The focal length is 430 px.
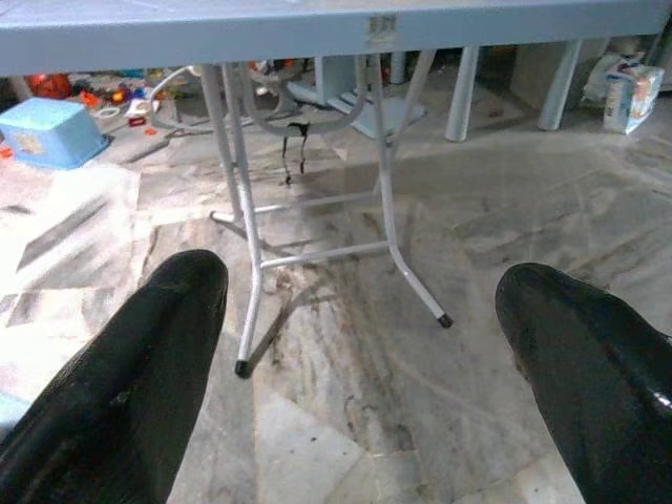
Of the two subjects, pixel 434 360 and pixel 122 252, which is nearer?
pixel 434 360

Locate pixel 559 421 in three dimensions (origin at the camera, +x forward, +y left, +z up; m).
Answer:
(0.079, -0.040, -0.031)

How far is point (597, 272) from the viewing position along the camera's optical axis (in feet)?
3.808

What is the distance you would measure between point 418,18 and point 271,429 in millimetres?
747

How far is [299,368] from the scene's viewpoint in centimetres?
93.8

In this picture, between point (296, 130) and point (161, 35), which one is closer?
point (161, 35)

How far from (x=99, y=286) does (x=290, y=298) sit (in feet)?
1.657

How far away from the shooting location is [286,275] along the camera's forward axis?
1.142 metres

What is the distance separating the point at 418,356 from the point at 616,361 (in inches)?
36.64

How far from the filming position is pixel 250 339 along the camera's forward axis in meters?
0.935

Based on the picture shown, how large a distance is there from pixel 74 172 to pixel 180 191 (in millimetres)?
426

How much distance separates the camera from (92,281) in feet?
3.706

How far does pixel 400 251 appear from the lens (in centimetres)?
121.6

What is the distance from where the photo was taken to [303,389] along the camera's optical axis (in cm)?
90.3

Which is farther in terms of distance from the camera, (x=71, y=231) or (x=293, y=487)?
(x=71, y=231)

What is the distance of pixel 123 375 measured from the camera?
0.196ft

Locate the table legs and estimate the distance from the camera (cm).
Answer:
(256, 270), 97.0 cm

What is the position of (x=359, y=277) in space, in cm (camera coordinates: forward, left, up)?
(113.5, -5.1, -6.9)
